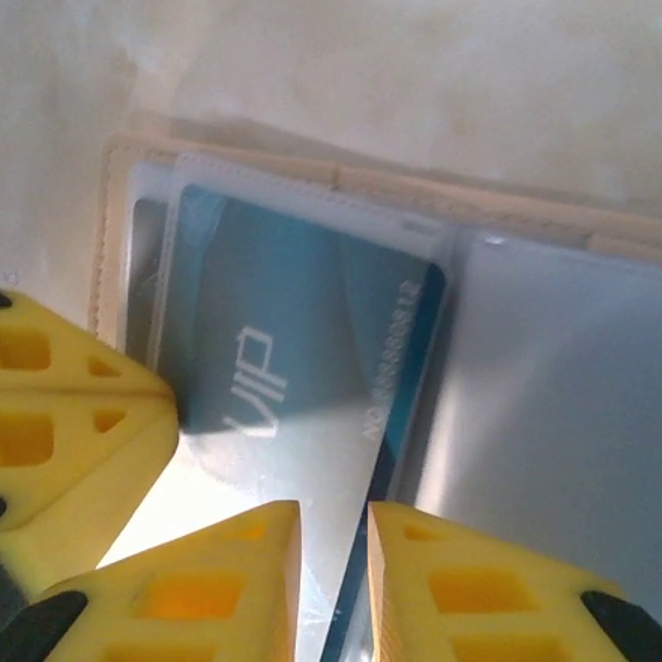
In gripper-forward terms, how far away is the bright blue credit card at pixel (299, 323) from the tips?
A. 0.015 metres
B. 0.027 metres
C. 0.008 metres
B. 0.027 metres
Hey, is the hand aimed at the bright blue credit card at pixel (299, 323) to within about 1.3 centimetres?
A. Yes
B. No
B. No
